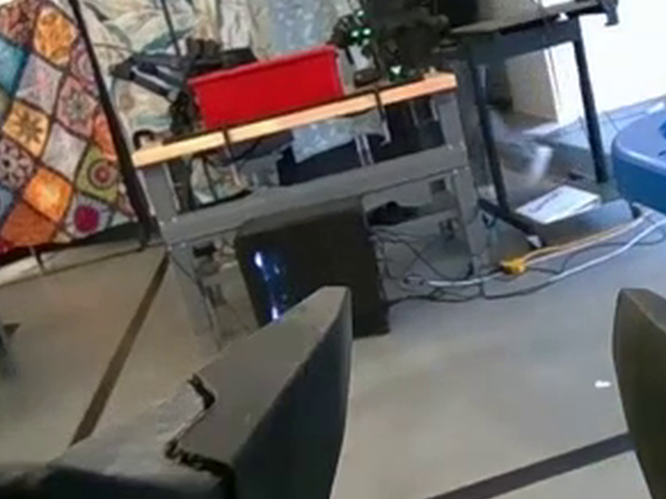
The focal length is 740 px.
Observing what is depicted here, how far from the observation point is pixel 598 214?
3.246 metres

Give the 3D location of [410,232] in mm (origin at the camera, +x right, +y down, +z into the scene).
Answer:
(344, -77, 3196)

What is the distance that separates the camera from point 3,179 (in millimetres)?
5320

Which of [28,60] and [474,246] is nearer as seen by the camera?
[474,246]

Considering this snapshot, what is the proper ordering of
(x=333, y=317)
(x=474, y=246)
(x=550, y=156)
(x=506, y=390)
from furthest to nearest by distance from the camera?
(x=550, y=156) → (x=474, y=246) → (x=506, y=390) → (x=333, y=317)

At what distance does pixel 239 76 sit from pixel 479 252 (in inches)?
48.18

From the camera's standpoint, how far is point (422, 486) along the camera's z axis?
1906mm

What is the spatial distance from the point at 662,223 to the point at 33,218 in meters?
4.169

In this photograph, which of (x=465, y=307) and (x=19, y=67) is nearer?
(x=465, y=307)

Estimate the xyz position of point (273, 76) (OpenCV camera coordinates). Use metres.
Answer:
(-0.218, -0.657, 2.809)

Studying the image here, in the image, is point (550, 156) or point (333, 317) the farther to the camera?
point (550, 156)

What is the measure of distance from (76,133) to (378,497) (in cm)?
404.5

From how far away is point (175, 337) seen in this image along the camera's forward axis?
3.375 meters

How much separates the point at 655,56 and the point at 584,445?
4236 millimetres

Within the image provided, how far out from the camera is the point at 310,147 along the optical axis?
123.01 inches

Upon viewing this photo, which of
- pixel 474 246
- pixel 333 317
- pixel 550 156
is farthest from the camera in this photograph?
pixel 550 156

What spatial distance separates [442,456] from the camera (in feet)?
6.545

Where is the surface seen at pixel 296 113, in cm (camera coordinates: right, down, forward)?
(-12.8, -50.4, 273.2)

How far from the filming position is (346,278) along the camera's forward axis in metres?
2.779

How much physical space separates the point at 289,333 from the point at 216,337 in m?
3.044

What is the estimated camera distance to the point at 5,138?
524.5 cm

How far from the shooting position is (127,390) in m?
2.973

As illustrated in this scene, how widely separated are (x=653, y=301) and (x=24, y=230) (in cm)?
573.3
